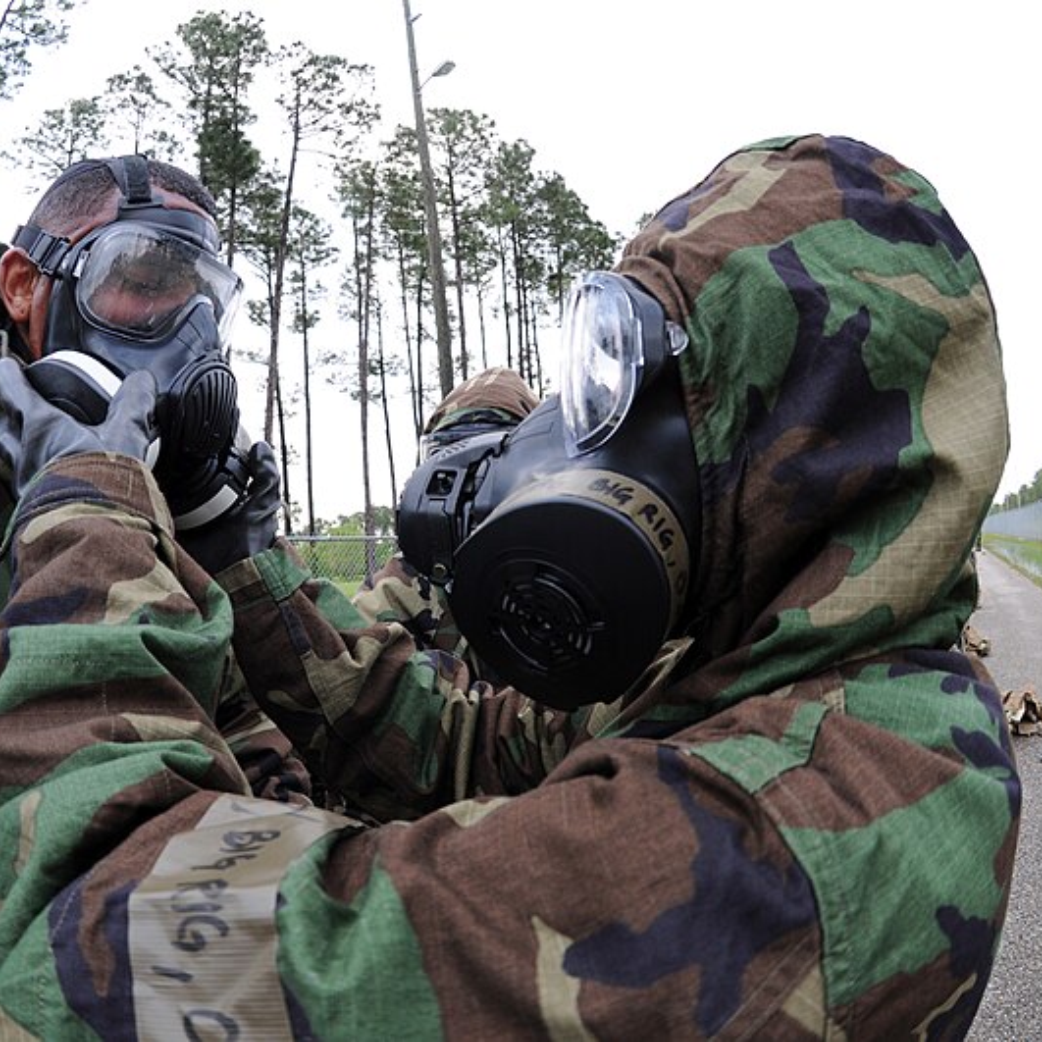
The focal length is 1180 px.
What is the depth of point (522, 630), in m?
0.666
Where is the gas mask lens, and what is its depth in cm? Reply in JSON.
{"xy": [609, 356], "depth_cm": 63.1}
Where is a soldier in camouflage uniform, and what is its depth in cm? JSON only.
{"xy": [397, 573], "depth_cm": 244.9}
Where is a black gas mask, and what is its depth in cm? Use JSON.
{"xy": [570, 513], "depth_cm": 61.4}
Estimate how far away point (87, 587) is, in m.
0.611
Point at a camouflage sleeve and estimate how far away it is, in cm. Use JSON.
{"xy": [385, 695], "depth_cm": 99.3}
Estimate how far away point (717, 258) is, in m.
0.611
